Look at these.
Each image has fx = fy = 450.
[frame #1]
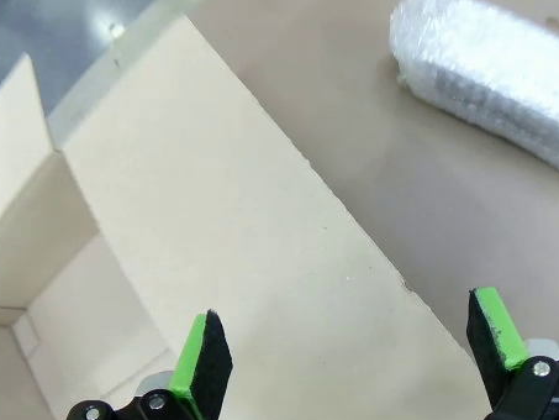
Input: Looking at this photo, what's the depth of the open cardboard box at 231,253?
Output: 222 millimeters
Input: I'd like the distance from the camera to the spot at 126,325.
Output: 364 millimeters
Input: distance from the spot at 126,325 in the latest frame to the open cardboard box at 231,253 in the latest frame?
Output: 195 millimeters
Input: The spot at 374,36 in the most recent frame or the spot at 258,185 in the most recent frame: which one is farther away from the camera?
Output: the spot at 374,36 in the most recent frame
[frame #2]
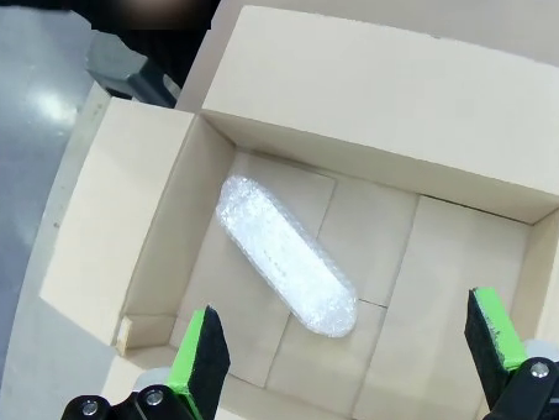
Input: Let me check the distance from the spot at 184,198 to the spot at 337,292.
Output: 180 millimeters
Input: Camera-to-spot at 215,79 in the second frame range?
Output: 423 millimeters
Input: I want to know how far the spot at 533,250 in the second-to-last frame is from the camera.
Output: 268 millimeters
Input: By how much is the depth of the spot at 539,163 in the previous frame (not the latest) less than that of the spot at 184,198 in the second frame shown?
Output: 175 millimeters
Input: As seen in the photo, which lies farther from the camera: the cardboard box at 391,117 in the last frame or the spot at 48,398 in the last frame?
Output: the spot at 48,398 in the last frame
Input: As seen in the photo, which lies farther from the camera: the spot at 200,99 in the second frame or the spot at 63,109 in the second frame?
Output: the spot at 63,109 in the second frame
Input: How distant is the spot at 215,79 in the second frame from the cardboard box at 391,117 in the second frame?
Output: 175 millimeters
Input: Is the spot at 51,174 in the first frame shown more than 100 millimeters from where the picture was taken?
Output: yes
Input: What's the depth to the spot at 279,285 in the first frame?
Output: 212 millimeters
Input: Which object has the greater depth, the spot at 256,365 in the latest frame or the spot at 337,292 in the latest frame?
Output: the spot at 256,365 in the latest frame
